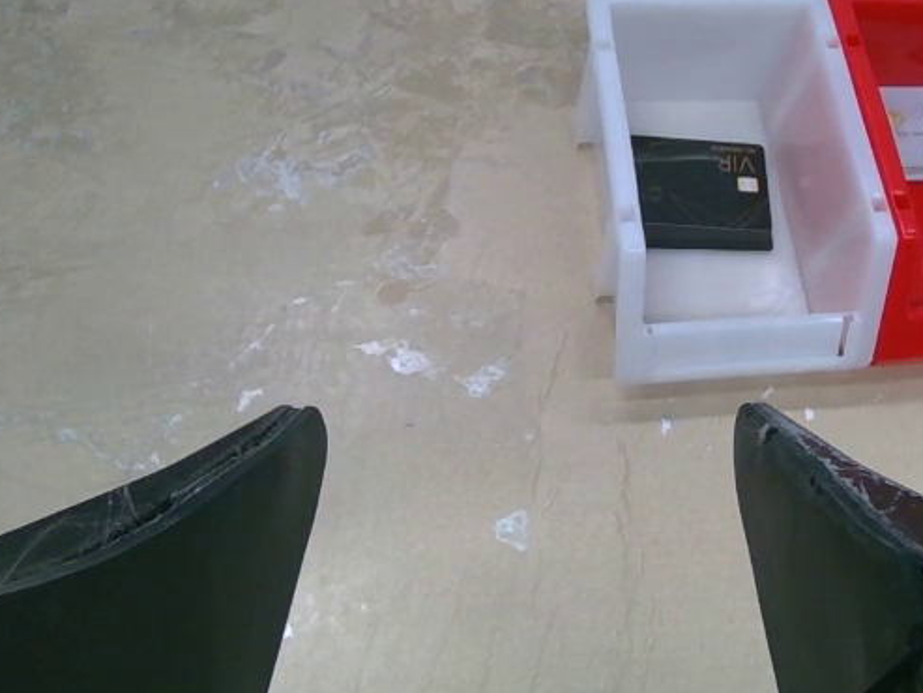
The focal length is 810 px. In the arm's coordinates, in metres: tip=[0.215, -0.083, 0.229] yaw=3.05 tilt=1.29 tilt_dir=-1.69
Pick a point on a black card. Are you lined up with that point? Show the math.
Black card: pixel (703, 176)
Going straight down, the gripper lands at: (498, 569)
Error right in the picture ~ 0.099 m
Error up in the picture ~ 0.198 m
Picture right, in the arm's axes = (cos(yaw), sin(yaw)) = (cos(3.05), sin(3.05)) = (-0.996, 0.091)
Picture up, in the arm's axes = (-sin(yaw), cos(yaw)) = (-0.091, -0.996)
Move = error right * picture right + error up * picture up = 0.099 * (-0.996, 0.091) + 0.198 * (-0.091, -0.996) = (-0.117, -0.188) m
New position = tip + move = (0.215, -0.083) + (-0.117, -0.188) = (0.098, -0.271) m
Length of the move = sqrt((-0.117)**2 + (-0.188)**2) = 0.221 m
Lined up (within 0.02 m)? 0.221 >= 0.02, so no
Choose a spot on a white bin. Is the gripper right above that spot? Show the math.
White bin: pixel (717, 64)
Going straight down, the gripper lands at: (498, 569)
Error right in the picture ~ 0.103 m
Error up in the picture ~ 0.246 m
Picture right, in the arm's axes = (cos(yaw), sin(yaw)) = (cos(3.05), sin(3.05)) = (-0.996, 0.091)
Picture up, in the arm's axes = (-sin(yaw), cos(yaw)) = (-0.091, -0.996)
Move = error right * picture right + error up * picture up = 0.103 * (-0.996, 0.091) + 0.246 * (-0.091, -0.996) = (-0.125, -0.236) m
New position = tip + move = (0.215, -0.083) + (-0.125, -0.236) = (0.090, -0.319) m
Length of the move = sqrt((-0.125)**2 + (-0.236)**2) = 0.267 m
Lined up (within 0.02 m)? 0.267 >= 0.02, so no
